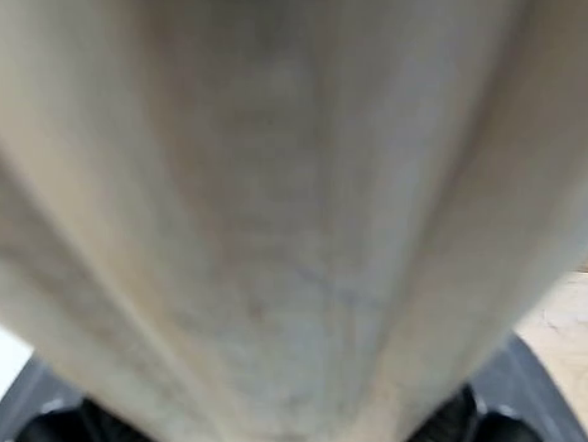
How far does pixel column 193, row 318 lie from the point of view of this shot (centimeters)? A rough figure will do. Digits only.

5

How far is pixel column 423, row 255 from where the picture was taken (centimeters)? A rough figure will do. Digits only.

5

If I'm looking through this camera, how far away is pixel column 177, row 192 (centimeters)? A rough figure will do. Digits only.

4

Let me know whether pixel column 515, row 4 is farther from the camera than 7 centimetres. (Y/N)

N

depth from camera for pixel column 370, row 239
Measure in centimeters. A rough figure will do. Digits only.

4

